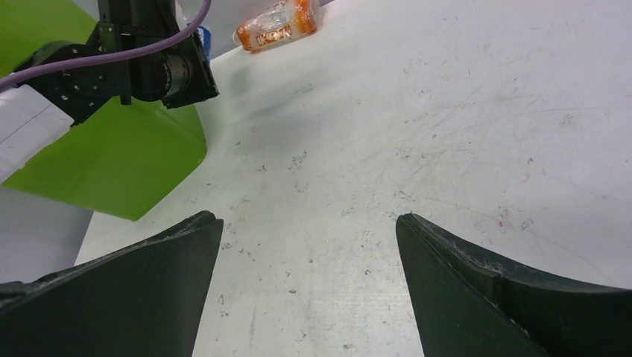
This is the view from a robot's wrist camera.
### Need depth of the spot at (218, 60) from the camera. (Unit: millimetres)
767 millimetres from the camera.

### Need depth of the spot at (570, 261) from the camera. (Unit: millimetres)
281 millimetres from the camera.

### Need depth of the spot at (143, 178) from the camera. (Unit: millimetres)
591 millimetres from the camera.

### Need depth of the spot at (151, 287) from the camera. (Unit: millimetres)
87 millimetres from the camera.

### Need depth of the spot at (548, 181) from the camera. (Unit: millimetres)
315 millimetres from the camera.

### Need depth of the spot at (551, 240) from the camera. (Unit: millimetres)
294 millimetres from the camera.

